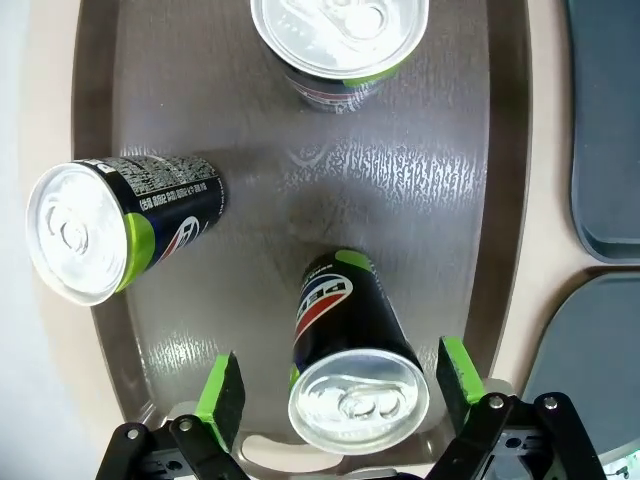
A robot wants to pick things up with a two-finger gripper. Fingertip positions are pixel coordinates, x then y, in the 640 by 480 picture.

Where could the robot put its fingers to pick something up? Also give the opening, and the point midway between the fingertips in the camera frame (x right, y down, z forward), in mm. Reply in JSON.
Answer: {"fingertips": [[85, 136], [144, 297]], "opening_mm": 75, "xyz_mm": [-88, -11, 136]}

